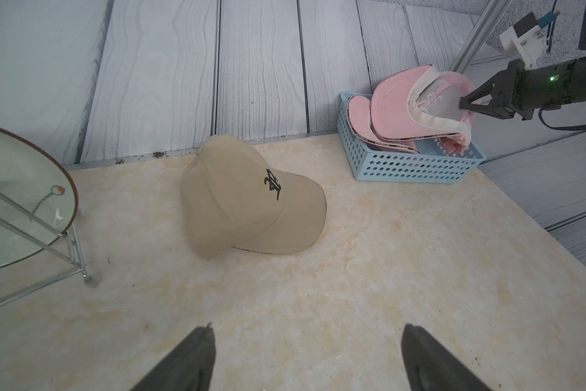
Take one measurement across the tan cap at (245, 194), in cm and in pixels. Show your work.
Real span ≈ 24.2 cm
Edge pixels: (181, 198), (323, 190)
Apparent span = √((323 - 181)² + (198 - 190)²) = 142 px
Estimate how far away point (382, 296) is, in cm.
35.2
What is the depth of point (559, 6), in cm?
47.9
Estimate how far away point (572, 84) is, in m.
0.319
